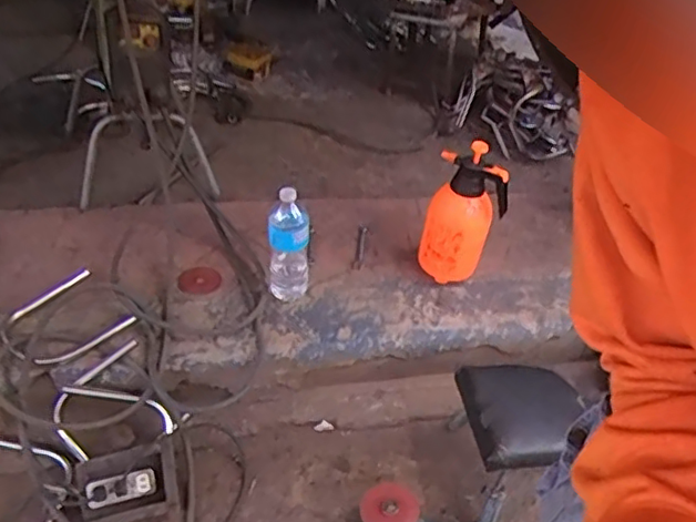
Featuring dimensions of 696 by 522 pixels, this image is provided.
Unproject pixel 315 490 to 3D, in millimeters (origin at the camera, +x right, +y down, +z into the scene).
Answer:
(-59, 417, 1169)

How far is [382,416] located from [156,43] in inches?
35.93

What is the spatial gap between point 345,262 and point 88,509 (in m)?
0.683

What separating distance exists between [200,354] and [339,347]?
0.863 feet

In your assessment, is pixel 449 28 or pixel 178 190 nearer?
pixel 178 190

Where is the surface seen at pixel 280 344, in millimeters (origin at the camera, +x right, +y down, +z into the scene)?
(-130, 161, 1252)

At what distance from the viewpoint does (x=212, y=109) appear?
2036mm

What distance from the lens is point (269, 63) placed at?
2.184m

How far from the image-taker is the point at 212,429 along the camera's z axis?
120.0cm

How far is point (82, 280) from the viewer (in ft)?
4.219

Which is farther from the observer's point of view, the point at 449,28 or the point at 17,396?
the point at 449,28

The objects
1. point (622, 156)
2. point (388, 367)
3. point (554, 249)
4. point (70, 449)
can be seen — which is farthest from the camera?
point (554, 249)

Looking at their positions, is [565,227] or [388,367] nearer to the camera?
[388,367]

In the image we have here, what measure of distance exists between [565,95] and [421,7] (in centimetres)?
50.7

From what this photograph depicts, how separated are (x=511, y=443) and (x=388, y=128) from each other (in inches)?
45.68

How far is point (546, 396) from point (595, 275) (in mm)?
864

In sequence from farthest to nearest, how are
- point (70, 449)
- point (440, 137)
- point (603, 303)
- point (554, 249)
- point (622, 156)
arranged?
point (440, 137)
point (554, 249)
point (70, 449)
point (603, 303)
point (622, 156)

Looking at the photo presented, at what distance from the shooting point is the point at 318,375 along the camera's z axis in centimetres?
127.7

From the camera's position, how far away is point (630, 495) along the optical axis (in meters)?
0.282

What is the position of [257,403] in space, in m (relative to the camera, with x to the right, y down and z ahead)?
(-0.175, 0.277, 1.253)

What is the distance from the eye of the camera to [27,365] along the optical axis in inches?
44.06

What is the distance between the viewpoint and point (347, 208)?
1.576 meters

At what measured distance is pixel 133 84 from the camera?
1320mm
